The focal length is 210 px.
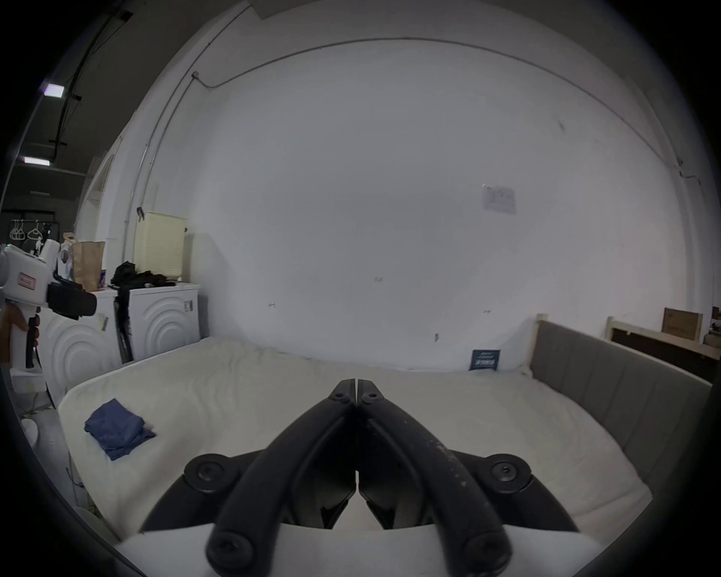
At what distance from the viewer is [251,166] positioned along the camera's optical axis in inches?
48.94

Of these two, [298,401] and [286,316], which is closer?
[298,401]

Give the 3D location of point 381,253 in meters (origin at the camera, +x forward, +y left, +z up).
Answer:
(1.117, -0.111, 0.189)

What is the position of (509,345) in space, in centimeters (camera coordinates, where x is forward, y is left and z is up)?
(100.9, -85.0, -32.0)

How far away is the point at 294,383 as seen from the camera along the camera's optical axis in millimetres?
809

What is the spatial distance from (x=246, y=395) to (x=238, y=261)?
949mm

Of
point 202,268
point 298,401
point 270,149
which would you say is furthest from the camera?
point 202,268

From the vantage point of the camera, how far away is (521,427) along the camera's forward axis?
0.48m

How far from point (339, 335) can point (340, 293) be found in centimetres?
23.6

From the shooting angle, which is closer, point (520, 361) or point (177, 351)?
point (177, 351)

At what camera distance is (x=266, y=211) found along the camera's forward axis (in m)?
1.23

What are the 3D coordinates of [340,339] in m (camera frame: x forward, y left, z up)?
(1.173, 0.113, -0.281)

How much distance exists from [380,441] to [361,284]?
1.08 meters

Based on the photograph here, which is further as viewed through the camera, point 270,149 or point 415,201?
point 270,149

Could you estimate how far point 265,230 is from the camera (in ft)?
4.06

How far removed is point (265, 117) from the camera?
1.21m

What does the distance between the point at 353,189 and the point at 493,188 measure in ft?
2.69

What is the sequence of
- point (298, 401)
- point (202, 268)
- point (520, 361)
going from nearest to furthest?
1. point (298, 401)
2. point (520, 361)
3. point (202, 268)

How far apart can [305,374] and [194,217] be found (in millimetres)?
1576

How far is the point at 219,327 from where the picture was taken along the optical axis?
4.403ft

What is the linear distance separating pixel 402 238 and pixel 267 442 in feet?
3.46

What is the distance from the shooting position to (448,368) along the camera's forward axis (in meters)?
1.07

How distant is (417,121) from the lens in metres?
1.03
